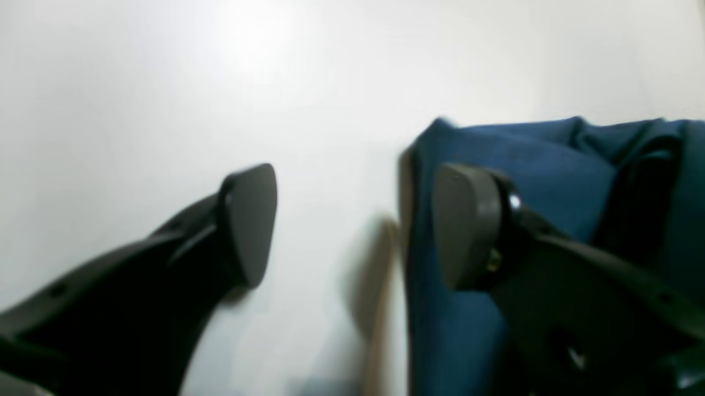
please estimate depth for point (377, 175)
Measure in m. 0.137m
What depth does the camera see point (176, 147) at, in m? 0.102m
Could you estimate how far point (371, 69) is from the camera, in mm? 134mm
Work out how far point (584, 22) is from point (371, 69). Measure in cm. 18.3cm
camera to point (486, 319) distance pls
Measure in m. 0.147m
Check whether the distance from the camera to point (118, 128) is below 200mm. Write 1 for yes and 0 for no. 1
